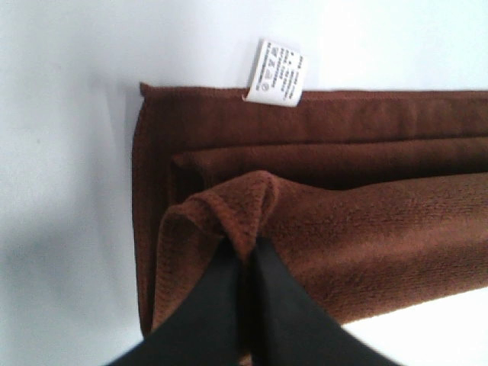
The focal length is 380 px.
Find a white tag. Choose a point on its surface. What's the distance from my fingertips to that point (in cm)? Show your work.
Where the fingertips would meet: pixel (242, 265), depth: about 12.1 cm
White tag: pixel (276, 74), depth: about 20.4 cm
Forward = object depth - fingertip depth = 20.4 - 12.1 = 8.3 cm
Right of the fingertips: about 1.8 cm
Down from the fingertips: about -8.2 cm
Straight-line distance = sqrt(forward^2 + right^2 + down^2) = sqrt(8.3^2 + 1.8^2 + (-8.2)^2) = 11.8 cm
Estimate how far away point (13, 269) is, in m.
0.161
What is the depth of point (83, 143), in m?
0.170
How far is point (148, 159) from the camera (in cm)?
18.1
